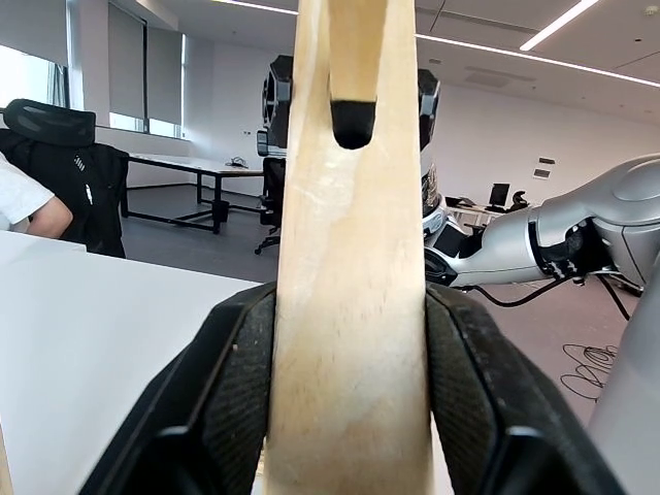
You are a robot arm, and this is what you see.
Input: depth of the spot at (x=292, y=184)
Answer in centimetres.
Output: 9.0 cm
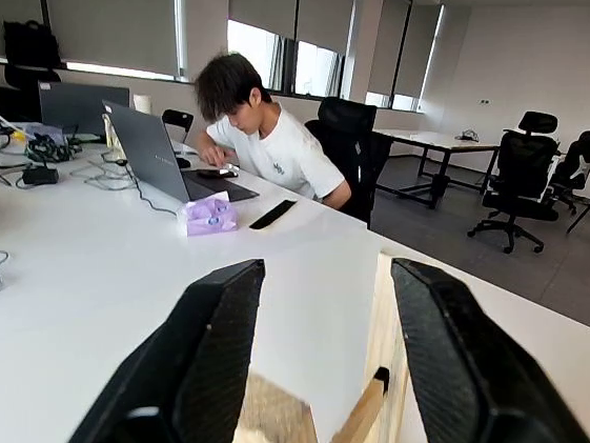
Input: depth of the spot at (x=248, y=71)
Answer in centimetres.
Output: 108.2 cm
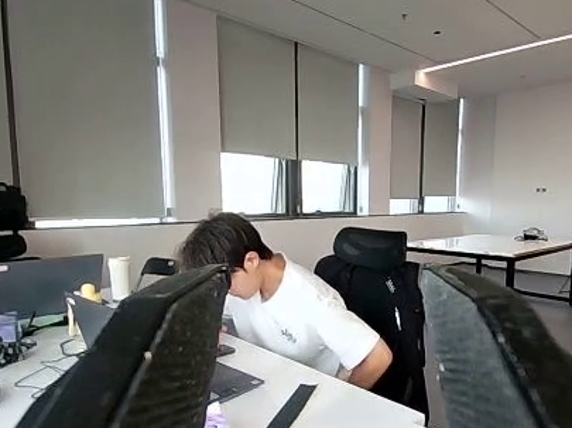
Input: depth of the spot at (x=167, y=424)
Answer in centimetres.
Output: 6.7 cm
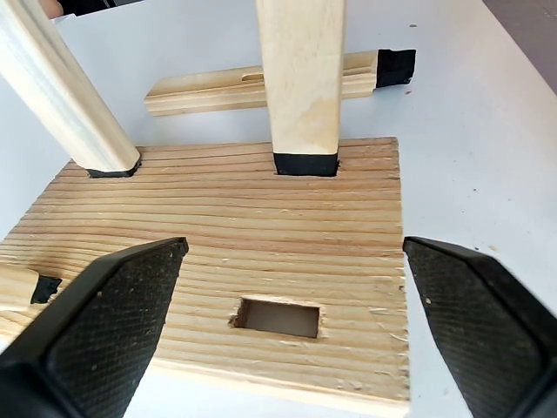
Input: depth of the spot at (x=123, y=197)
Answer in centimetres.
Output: 17.5 cm
